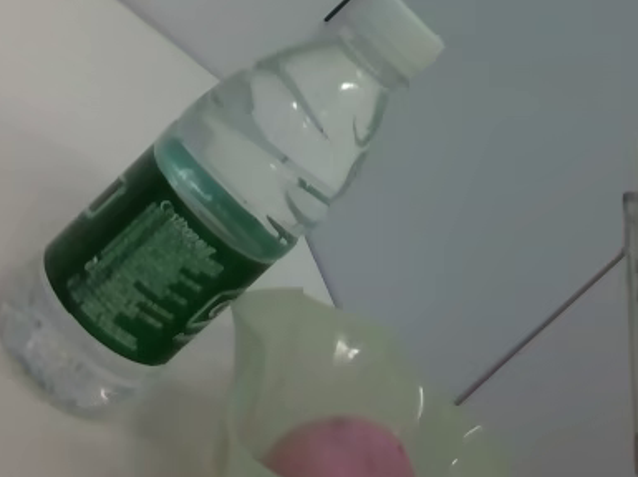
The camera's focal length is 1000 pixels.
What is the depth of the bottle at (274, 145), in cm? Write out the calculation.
Actual size ≈ 17.3 cm
Endpoints: (31, 375), (413, 15)
Apparent size = √((413 − 31)² + (375 − 15)²) = 525 px
Depth = focal length × actual size ÷ apparent size = 1000 × 17.3 ÷ 525 = 33.0 cm
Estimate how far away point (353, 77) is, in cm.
33.4
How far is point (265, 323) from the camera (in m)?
0.393
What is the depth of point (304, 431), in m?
0.392
